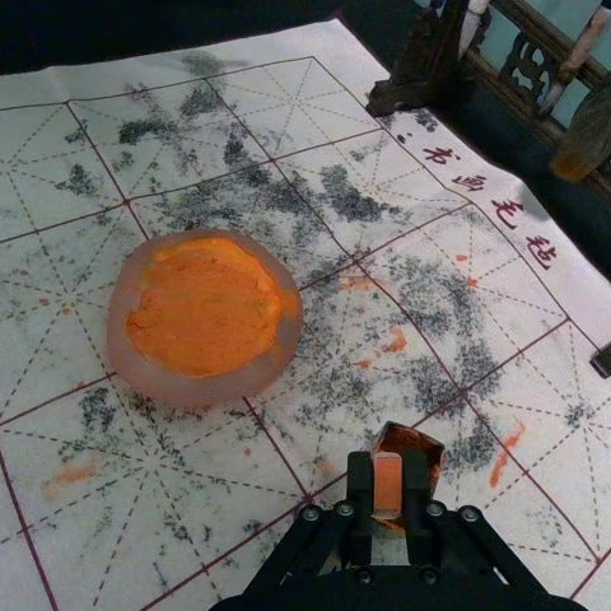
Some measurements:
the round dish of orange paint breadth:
4 inches
